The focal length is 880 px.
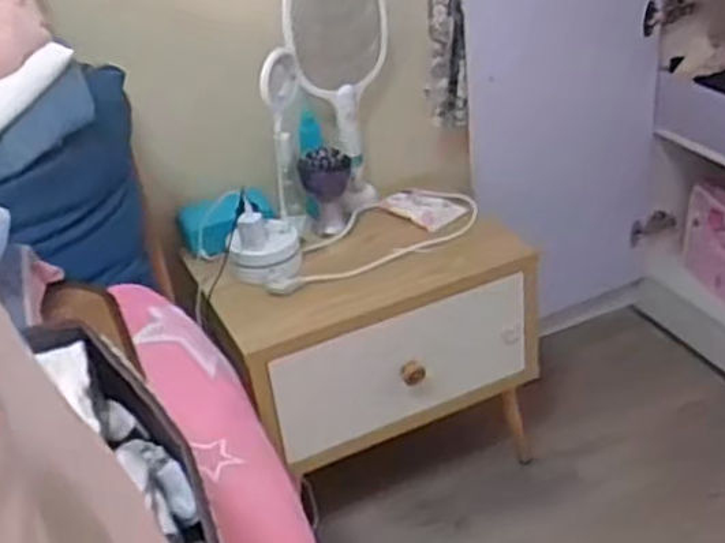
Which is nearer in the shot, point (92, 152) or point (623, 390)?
point (92, 152)

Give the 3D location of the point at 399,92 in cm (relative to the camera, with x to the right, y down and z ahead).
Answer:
(6.1, -29.8, 145.4)

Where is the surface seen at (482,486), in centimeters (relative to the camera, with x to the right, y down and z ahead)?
(20.6, 36.9, 149.6)

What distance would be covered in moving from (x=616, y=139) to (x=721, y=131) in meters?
0.189

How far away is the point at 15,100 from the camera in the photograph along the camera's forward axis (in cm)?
106.4

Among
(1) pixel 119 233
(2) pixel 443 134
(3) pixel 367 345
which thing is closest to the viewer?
(1) pixel 119 233

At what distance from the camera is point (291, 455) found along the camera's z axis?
4.373 feet

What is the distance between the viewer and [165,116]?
132.7 cm

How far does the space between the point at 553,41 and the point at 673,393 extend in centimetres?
67.4

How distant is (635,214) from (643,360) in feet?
0.995

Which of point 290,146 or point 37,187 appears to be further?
point 290,146

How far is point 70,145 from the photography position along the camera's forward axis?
42.94 inches

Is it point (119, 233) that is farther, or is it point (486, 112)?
point (486, 112)

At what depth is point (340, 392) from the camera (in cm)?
133.6

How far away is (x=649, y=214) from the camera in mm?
1753

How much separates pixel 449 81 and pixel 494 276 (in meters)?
0.359

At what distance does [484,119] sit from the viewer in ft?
5.390

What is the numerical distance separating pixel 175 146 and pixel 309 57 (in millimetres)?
253

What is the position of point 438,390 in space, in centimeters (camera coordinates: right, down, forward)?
(11.7, 18.3, 134.2)

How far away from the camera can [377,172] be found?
4.930ft

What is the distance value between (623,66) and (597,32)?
0.262 ft

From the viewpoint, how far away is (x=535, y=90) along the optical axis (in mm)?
1604

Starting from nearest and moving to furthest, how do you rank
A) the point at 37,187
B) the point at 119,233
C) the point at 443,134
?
the point at 37,187 < the point at 119,233 < the point at 443,134
